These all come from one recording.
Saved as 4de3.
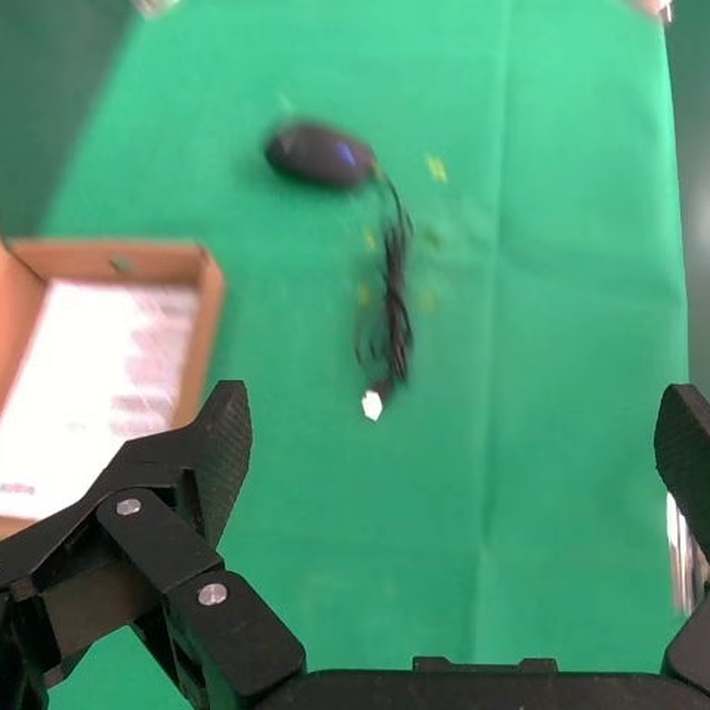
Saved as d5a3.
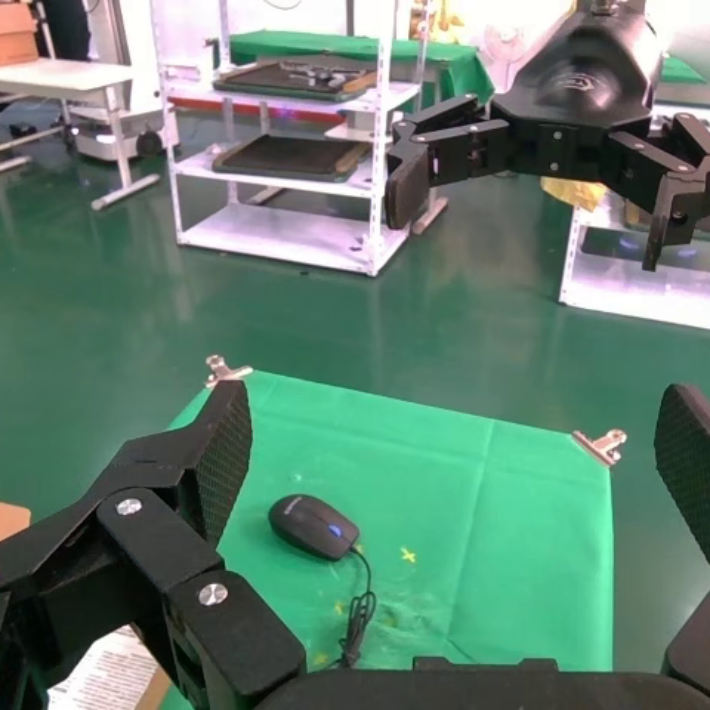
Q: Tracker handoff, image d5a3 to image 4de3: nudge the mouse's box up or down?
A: Up.
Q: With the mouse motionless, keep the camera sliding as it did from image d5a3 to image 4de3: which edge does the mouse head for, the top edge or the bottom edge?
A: The top edge.
